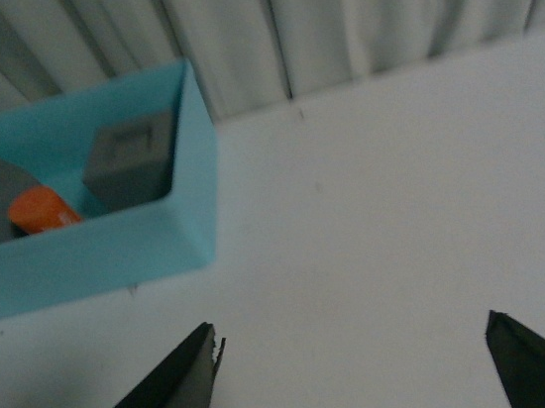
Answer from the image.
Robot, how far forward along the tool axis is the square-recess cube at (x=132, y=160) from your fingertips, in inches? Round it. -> 12
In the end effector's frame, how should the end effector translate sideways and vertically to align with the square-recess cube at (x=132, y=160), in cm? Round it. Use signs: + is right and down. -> [-18, 6]
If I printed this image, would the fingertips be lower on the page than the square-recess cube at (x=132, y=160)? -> yes
